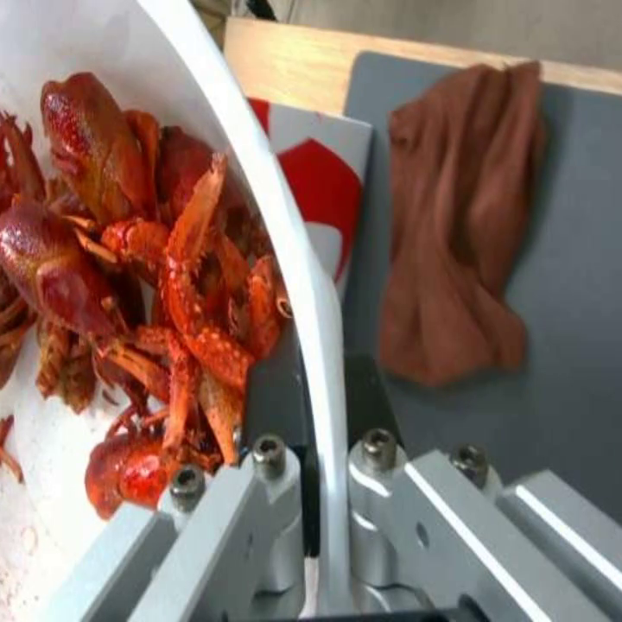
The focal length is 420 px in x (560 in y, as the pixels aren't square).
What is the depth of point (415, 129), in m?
0.378
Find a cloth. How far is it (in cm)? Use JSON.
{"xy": [469, 141], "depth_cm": 33.0}
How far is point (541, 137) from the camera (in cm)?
31.2
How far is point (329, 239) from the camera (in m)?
0.419
